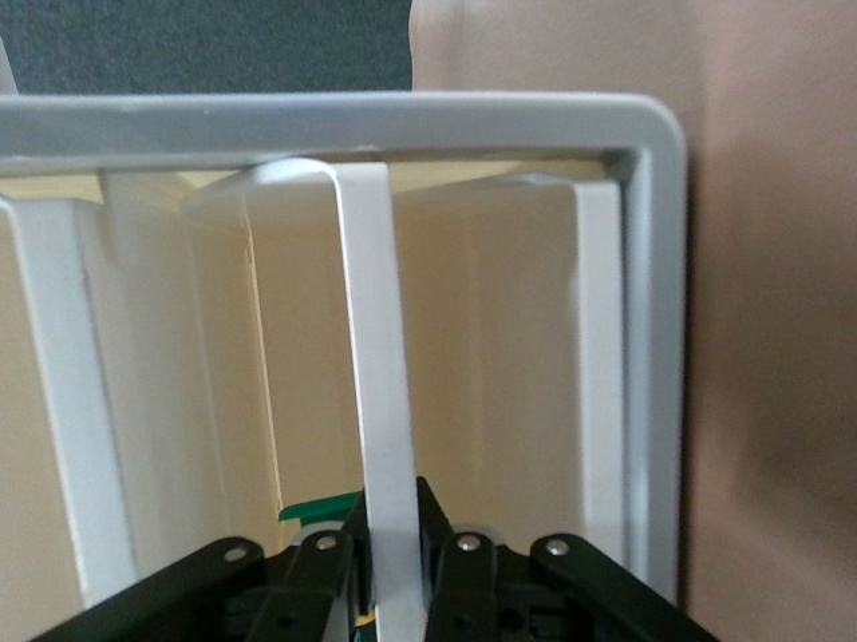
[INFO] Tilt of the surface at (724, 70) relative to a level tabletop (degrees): 0
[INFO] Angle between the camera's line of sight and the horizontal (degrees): 12
